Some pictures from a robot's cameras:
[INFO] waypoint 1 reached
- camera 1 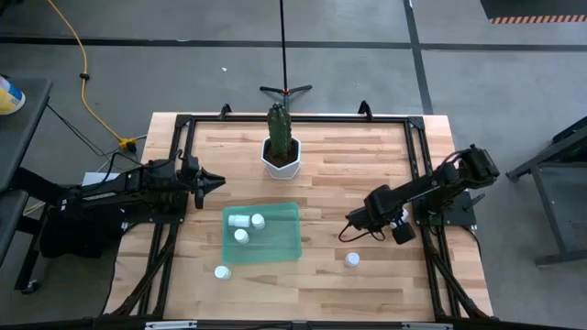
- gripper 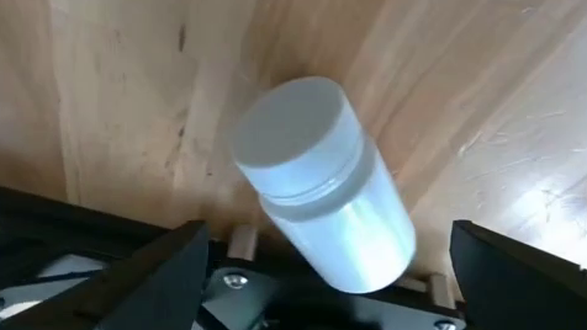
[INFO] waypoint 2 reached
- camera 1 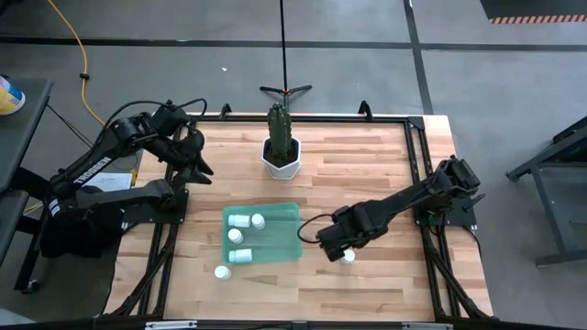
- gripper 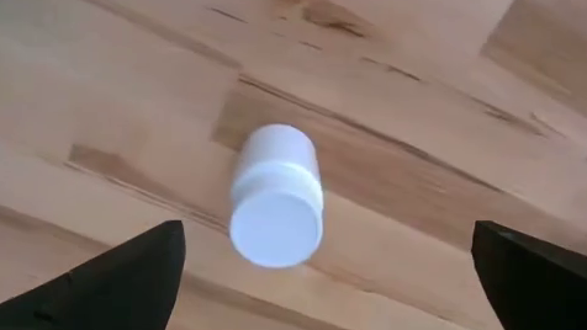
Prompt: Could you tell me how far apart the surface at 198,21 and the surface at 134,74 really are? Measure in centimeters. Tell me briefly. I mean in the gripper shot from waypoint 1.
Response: Just about 3.3 centimetres.

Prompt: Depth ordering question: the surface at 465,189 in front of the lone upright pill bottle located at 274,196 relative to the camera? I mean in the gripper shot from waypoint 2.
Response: no

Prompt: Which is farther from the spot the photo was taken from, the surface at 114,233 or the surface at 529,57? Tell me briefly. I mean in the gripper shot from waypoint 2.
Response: The farther one is the surface at 114,233.

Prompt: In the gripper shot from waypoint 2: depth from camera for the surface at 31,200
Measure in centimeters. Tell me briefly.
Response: 22.4 centimetres.

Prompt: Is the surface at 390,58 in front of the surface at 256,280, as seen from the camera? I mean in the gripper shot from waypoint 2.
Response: yes

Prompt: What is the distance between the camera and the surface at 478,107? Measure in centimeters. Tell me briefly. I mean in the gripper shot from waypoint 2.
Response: Roughly 20.9 centimetres from the viewpoint.

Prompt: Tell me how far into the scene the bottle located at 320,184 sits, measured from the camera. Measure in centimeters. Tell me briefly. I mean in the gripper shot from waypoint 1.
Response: That's 10.8 centimetres.

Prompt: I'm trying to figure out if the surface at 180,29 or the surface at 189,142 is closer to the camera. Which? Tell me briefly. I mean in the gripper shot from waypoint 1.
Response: Looks like the surface at 180,29.

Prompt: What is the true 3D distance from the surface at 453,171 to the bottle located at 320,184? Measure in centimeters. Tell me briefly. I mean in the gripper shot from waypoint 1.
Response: ~7.3 centimetres

